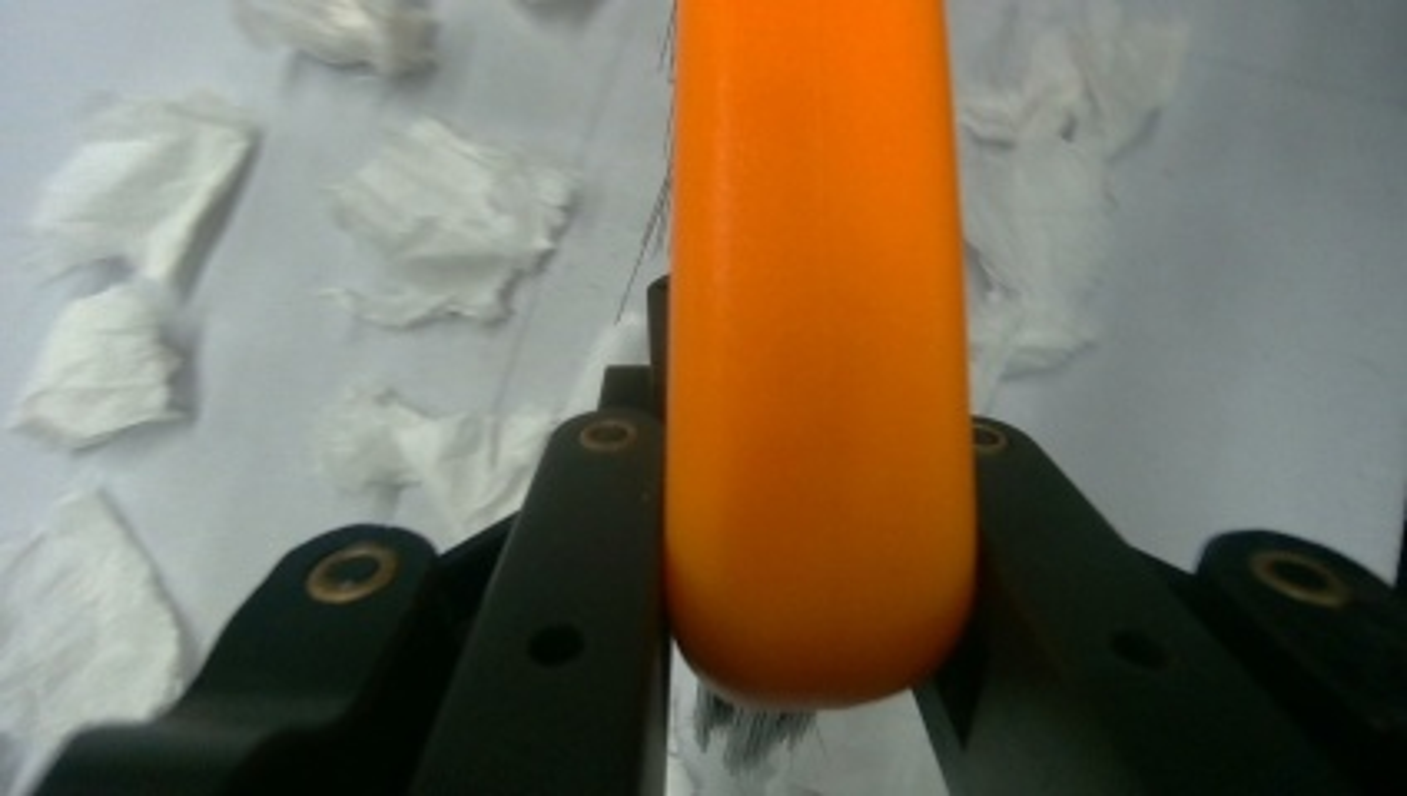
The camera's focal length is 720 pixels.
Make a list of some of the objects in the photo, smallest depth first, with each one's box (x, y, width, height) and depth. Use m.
crumpled white tissue: [10, 285, 169, 163], 0.161 m
crumpled white tissue: [959, 0, 229, 411], 0.161 m
crumpled white tissue: [0, 494, 183, 299], 0.162 m
crumpled white tissue: [315, 388, 239, 156], 0.162 m
crumpled white tissue: [329, 119, 248, 209], 0.171 m
crumpled white tissue: [30, 93, 226, 192], 0.172 m

